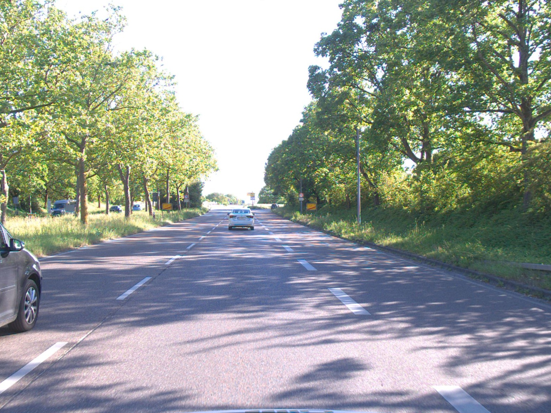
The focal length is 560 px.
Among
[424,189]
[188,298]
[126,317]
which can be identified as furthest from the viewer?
[424,189]

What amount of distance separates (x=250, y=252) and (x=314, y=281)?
8.50m

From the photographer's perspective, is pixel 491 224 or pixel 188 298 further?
pixel 491 224

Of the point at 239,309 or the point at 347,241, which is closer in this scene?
the point at 239,309

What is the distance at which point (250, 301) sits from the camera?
9609 mm

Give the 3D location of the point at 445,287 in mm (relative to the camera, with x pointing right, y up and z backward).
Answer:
(3563, -1617, -11773)

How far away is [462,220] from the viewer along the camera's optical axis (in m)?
24.1

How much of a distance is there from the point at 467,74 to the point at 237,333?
1686 cm

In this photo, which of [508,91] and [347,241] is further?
[347,241]

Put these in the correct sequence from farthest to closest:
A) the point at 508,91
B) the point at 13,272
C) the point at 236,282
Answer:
the point at 508,91 > the point at 236,282 > the point at 13,272

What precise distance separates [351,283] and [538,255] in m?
5.53

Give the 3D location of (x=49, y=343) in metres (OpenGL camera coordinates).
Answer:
(-2.67, -1.54, -6.52)

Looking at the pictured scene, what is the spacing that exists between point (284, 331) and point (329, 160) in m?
43.2

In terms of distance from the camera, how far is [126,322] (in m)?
7.72

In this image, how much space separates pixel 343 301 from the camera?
984 centimetres

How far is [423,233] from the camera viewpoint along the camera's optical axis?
2331cm

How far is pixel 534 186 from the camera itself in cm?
1658

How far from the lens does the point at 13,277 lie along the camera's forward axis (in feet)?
20.3

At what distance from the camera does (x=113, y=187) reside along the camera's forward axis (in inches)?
2253

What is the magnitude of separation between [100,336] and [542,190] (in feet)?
48.4

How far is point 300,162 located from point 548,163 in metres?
35.6

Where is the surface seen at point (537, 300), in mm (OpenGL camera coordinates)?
(4716, -1622, -10179)

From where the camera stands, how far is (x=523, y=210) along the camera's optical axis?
64.0 ft
